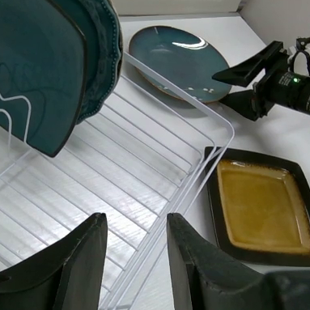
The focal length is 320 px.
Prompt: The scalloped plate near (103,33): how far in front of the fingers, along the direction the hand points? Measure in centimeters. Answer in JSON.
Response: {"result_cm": 29.1}

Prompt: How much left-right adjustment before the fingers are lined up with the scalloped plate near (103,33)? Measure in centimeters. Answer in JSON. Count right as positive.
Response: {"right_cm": -4.5}

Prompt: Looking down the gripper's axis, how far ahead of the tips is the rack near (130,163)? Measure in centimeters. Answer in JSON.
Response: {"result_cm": 24.6}

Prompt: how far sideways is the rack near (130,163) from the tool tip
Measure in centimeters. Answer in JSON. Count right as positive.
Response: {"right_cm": -1.9}

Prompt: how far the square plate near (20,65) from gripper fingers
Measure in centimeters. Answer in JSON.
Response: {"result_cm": 28.7}

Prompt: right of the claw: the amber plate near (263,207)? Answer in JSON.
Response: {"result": true}

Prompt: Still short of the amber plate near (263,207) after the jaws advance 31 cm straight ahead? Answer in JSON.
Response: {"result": false}

